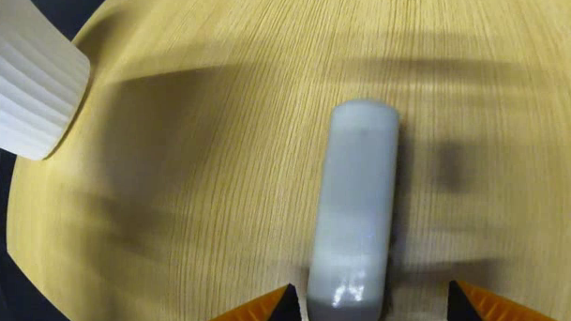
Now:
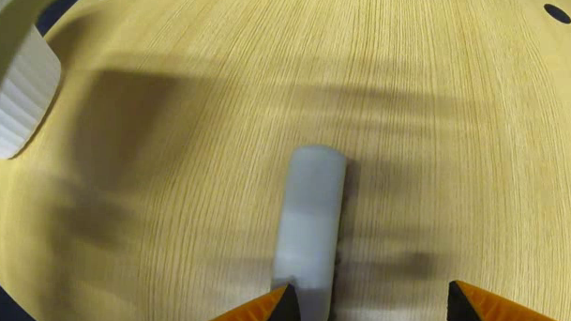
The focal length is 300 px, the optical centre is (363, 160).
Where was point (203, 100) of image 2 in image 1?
[234, 90]
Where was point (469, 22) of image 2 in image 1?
out of view
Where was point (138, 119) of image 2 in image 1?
[168, 111]
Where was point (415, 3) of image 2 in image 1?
out of view
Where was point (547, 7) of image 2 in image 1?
out of view
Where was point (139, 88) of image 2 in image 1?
[167, 80]
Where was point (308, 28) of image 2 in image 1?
out of view
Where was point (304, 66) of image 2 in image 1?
[341, 35]
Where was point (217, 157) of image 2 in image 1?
[252, 142]
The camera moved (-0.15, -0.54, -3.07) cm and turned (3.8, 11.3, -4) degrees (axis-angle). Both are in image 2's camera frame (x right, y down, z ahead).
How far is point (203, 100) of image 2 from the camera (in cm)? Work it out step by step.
Match in image 1: (234, 90)
Lens distortion: too large to triangulate
Estimated depth ≈ 22.9 cm
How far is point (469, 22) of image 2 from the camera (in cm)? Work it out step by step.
Match in image 1: out of view, so can't triangulate
Estimated depth ≈ 30.2 cm
